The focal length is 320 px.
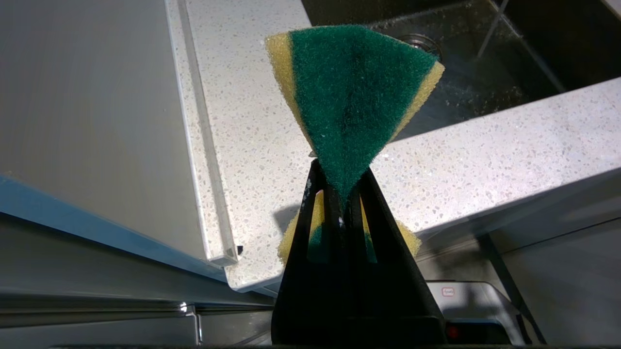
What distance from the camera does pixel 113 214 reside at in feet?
0.46

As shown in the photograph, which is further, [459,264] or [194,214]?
[459,264]

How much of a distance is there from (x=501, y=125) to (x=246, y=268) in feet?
1.02

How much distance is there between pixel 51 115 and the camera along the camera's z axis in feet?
0.39

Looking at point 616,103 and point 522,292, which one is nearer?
point 616,103

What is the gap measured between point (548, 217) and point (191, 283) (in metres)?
0.86

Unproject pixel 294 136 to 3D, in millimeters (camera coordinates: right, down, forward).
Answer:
(-16, -47, 340)

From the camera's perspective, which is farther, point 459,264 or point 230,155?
point 459,264

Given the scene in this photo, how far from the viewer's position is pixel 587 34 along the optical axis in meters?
0.55

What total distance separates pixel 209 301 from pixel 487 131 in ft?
1.17

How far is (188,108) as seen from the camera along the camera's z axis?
1.010ft

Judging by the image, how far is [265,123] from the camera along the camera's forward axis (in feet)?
1.12

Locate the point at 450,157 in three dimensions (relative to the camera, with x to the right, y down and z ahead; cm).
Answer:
(14.8, -2.4, 32.9)

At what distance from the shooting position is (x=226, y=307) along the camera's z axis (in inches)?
16.17

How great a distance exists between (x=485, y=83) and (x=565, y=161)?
0.37 meters

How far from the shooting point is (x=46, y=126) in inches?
4.44

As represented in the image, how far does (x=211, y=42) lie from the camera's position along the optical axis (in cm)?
37.5

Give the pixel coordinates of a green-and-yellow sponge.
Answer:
(354, 96)
